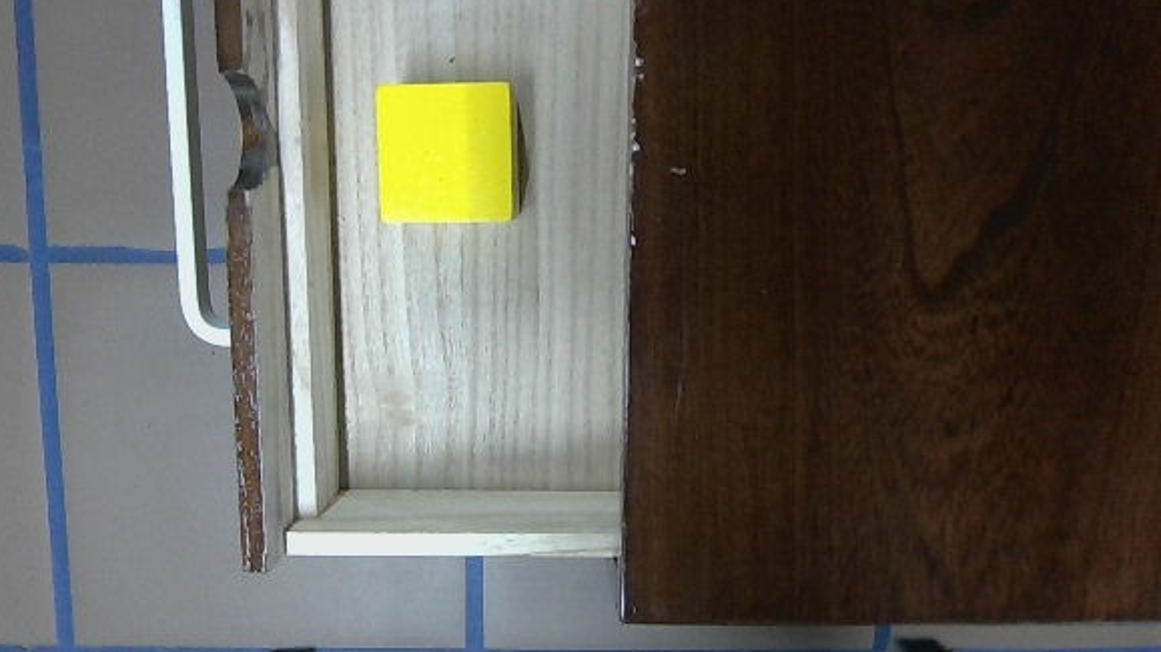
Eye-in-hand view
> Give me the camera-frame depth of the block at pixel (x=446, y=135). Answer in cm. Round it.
34
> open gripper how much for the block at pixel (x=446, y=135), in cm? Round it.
5
